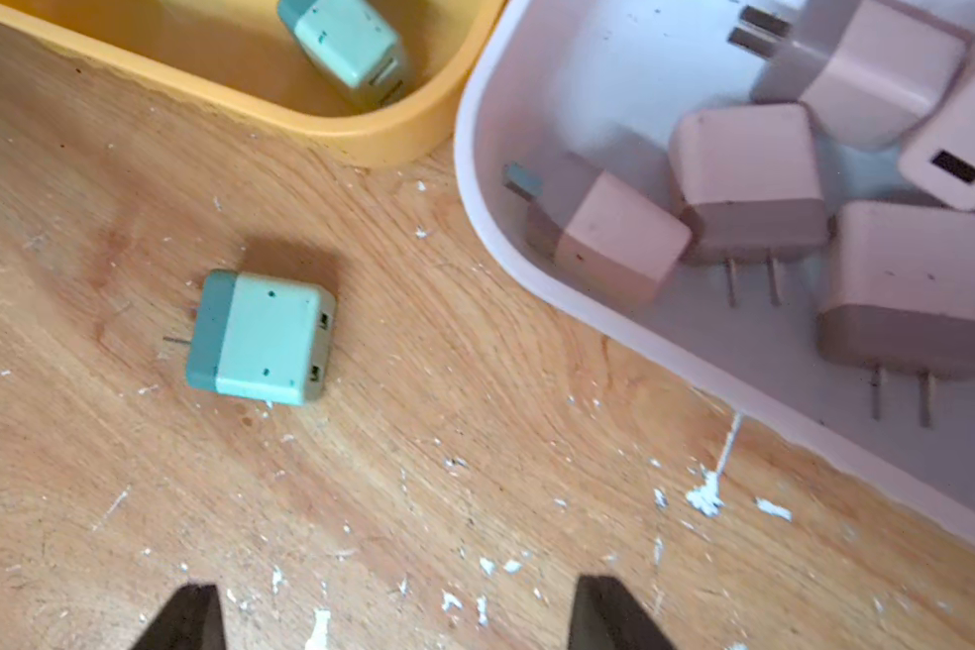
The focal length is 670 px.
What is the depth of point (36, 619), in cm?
25.5
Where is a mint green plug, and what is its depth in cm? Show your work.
Position in the image: (261, 336)
Endpoints: (195, 326), (328, 350)
Size in the image = √((328 - 195)² + (350 - 326)²) = 135 px
Physical size ≈ 4.9 cm
Depth = focal length × physical size / size in the image = 670 × 4.9 / 135 = 24.3 cm
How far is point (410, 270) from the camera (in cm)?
26.0
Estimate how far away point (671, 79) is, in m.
0.254
